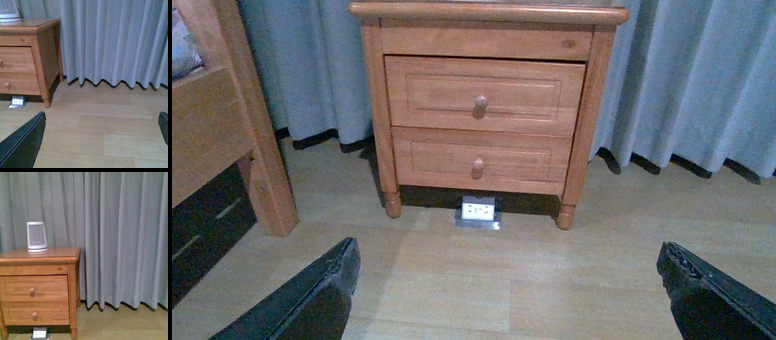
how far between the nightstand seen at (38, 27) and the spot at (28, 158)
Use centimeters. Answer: 67.7
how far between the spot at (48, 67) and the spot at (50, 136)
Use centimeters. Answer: 39.6
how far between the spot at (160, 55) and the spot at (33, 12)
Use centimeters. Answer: 94.0
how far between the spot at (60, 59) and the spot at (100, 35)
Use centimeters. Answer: 35.4
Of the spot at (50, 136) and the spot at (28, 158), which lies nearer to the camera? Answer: spot at (28, 158)
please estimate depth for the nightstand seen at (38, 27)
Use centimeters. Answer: 65.6
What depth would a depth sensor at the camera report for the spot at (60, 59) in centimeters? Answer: 108.8
